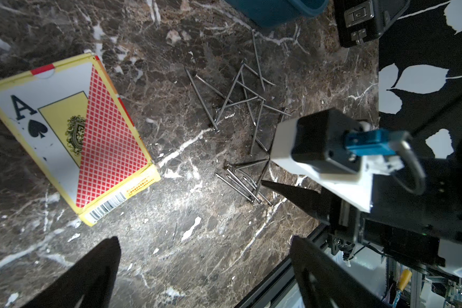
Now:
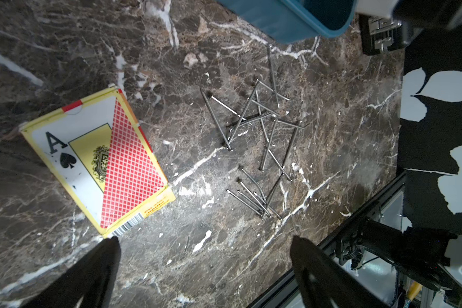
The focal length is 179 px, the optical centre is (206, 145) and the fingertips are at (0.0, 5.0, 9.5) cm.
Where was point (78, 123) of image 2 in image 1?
[49, 89]
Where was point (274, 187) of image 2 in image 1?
[263, 173]
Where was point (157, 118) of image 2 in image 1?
[139, 94]
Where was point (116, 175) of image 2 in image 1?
[94, 149]
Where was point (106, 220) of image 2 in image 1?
[83, 198]
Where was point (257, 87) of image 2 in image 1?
[242, 70]
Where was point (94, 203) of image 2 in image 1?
[68, 178]
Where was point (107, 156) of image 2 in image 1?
[83, 127]
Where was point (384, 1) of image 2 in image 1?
out of view
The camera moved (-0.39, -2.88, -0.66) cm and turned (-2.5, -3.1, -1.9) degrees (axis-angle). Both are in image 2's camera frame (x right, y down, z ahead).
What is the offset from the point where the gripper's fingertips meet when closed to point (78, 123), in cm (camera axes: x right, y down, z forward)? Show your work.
Match in image 1: (49, 89)
Lens distortion: small
With the camera's turn undone = (49, 89) rotated by (2.5, 3.1, 1.9) degrees = (65, 78)
Parallax in y = 78 - 123 = -45 px
Pixels from centre = 78 - 145 = -67 px
Depth = (focal length * move down - pixels from centre * move ahead) / parallax = (179 * (-2.88) - (-67) * (-0.66)) / (-45) = (-515.52 - 44.22) / (-45) = -559.74 / (-45) = 12.4 cm
Right of the camera = (x - centre x) * depth / focal length = (78 - 206) * 12.4 / 179 = -8.9 cm
Down from the camera = (y - centre y) * depth / focal length = (123 - 145) * 12.4 / 179 = -1.5 cm
Offset = (right, down, depth) - fingertips = (-8.9, -1.5, 12.4) - (0.0, 5.0, 9.5) = (-8.9, -6.5, 2.9) cm
Between the fingers? no
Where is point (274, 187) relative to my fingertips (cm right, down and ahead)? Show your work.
Match in image 1: (263, 173)
Lens distortion: small
With the camera's turn undone = (263, 173) rotated by (2.5, 3.1, 1.9) degrees = (273, 168)
Parallax in y = 168 - 187 = -19 px
Pixels from centre = 168 - 145 = 23 px
Depth = (focal length * move down - pixels from centre * move ahead) / parallax = (179 * (-2.88) - 23 * (-0.66)) / (-19) = (-515.52 - (-15.18)) / (-19) = -500.34 / (-19) = 26.3 cm
Right of the camera ~ 10.1 cm
Down from the camera ~ 5.9 cm
Offset = (right, down, depth) - fingertips = (10.1, 5.9, 26.3) - (0.0, 5.0, 9.5) = (10.1, 0.9, 16.8) cm
Between the fingers? no
